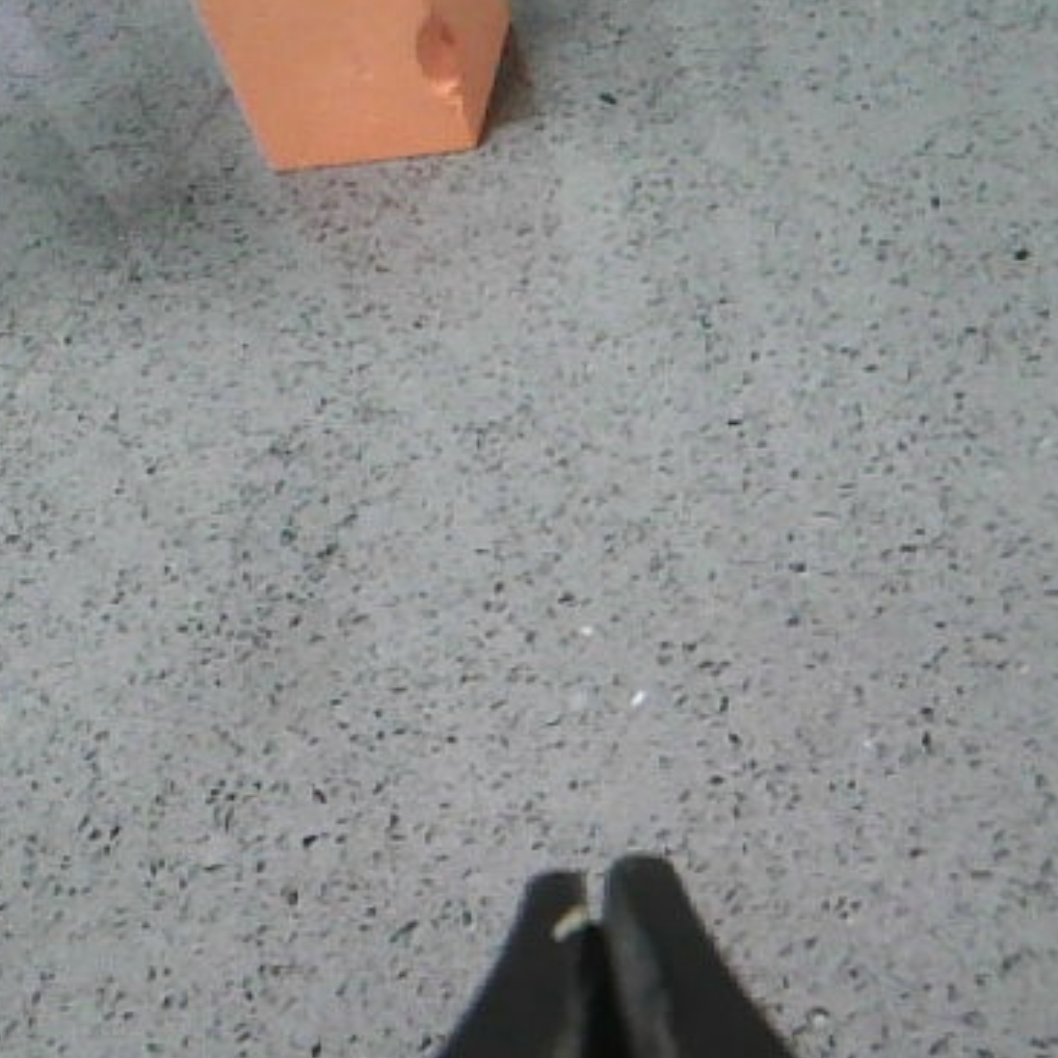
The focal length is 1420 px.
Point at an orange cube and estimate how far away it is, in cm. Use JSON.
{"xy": [357, 33], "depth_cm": 35.5}
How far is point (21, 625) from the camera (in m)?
0.311
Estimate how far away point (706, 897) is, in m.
0.235
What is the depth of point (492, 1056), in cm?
8.3
